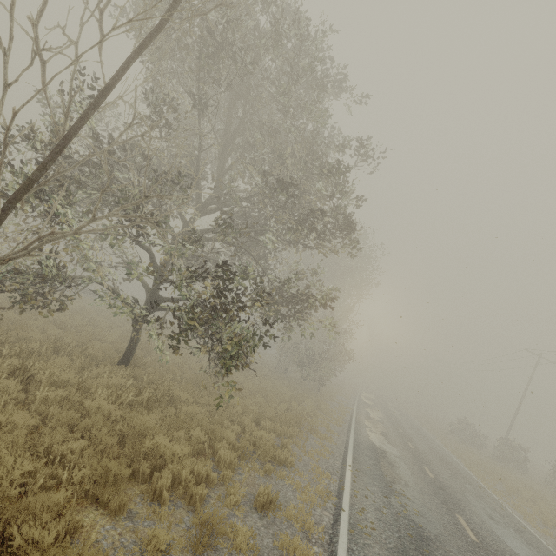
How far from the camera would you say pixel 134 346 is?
11.2m

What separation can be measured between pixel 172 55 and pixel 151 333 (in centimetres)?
964

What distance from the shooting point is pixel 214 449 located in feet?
24.8

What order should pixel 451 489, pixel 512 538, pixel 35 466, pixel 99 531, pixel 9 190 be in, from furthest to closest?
pixel 451 489 → pixel 512 538 → pixel 9 190 → pixel 35 466 → pixel 99 531

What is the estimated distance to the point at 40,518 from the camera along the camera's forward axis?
3879 mm

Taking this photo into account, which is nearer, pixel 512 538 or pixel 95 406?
pixel 95 406

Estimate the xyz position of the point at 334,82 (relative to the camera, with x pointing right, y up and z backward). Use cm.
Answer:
(229, 784, -1118)

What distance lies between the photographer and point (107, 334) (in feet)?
46.2

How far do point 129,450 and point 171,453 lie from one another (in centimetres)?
85

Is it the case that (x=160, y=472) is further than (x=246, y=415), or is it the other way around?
(x=246, y=415)

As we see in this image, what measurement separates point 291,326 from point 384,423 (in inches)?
614

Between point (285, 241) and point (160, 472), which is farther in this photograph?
point (285, 241)

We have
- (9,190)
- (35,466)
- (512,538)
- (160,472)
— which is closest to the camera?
(35,466)

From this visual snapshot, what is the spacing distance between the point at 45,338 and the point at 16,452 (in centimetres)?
770

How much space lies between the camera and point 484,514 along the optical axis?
1034cm

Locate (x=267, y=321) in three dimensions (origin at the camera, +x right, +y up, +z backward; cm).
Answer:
(-30, -120, -763)

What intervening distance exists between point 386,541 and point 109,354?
36.9 feet

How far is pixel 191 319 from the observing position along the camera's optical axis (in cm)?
774

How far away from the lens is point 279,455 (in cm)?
846

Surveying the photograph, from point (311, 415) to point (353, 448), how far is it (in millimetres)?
3741

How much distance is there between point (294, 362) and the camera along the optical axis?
2444 cm
